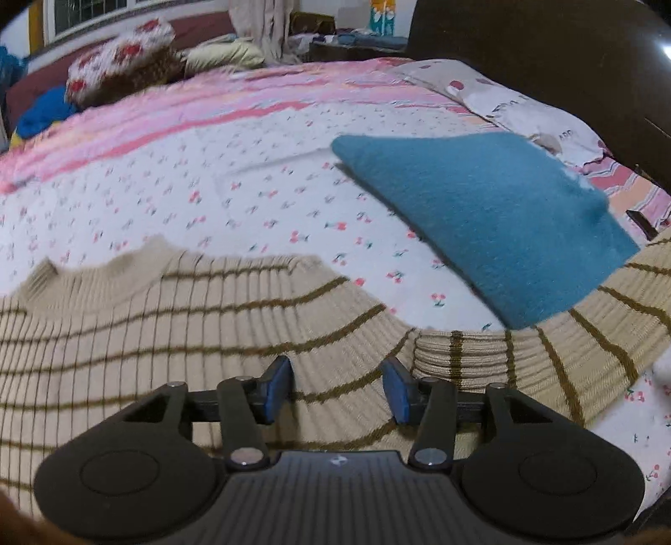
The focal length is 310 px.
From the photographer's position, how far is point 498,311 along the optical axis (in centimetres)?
19.1

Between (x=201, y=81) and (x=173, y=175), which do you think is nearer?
(x=173, y=175)

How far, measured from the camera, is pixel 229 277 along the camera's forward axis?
19.2cm

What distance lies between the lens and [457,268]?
0.759ft

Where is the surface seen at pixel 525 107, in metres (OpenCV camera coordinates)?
(0.474, -0.469, 0.587)

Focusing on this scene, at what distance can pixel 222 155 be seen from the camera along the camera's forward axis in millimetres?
349

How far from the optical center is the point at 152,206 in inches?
10.75

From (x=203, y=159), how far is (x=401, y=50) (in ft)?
4.326

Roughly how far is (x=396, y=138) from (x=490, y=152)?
94mm

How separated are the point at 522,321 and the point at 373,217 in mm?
157

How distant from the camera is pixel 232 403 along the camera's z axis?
84mm

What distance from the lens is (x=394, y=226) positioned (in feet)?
0.875

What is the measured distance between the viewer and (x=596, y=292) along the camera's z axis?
157 millimetres

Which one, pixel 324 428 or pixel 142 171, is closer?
pixel 324 428

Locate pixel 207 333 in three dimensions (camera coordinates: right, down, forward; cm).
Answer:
(-7.4, 2.4, 16.5)

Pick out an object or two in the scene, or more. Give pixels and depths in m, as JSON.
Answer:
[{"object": "dark headboard", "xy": [545, 63], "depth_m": 0.616}, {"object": "folded teal cloth", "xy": [495, 218], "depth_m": 0.193}, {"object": "bed cover", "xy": [210, 201], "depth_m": 0.280}]

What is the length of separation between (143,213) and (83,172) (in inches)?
8.84

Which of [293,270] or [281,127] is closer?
[293,270]
